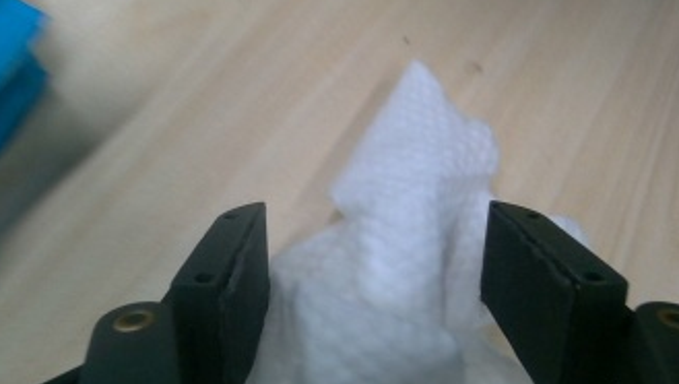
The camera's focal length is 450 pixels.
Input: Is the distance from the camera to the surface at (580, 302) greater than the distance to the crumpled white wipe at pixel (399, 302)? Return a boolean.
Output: false
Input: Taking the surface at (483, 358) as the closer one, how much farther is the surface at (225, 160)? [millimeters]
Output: 45
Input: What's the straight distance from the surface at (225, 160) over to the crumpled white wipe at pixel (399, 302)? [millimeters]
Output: 70
